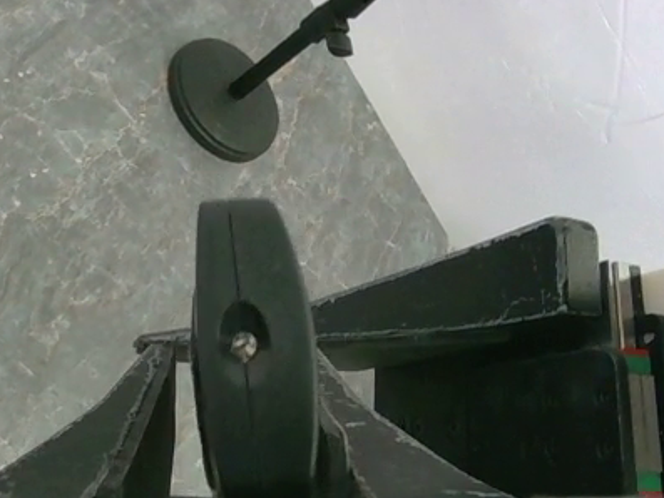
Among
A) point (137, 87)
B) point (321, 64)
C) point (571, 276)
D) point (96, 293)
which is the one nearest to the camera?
point (571, 276)

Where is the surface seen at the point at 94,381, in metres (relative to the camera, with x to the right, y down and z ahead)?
(-0.157, 0.088, 0.459)

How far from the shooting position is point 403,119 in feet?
2.751

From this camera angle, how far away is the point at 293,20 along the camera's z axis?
0.766 m

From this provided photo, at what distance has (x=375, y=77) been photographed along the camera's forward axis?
0.832 metres

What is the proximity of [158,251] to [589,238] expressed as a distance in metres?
0.419

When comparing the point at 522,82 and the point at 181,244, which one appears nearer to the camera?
the point at 181,244

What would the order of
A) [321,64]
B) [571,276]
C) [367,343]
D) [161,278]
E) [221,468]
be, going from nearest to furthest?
[221,468] < [571,276] < [367,343] < [161,278] < [321,64]

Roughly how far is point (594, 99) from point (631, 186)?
98 mm

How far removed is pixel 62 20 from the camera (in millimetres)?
535

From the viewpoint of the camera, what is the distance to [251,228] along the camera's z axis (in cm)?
9.1

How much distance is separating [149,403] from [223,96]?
1.770ft

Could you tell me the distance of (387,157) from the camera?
81.4 centimetres

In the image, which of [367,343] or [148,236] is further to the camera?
[148,236]

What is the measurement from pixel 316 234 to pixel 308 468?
0.591 metres

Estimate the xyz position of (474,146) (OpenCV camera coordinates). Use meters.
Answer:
(0.155, -0.115, 0.833)

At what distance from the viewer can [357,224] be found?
2.405 ft

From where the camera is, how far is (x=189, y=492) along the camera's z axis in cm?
48.3

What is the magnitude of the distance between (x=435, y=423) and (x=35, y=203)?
0.364m

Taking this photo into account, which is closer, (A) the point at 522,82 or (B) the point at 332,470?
(B) the point at 332,470

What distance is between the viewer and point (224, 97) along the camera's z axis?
24.46 inches

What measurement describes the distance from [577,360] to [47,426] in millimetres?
360

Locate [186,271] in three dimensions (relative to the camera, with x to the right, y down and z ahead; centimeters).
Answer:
(-11.3, 1.8, 54.7)
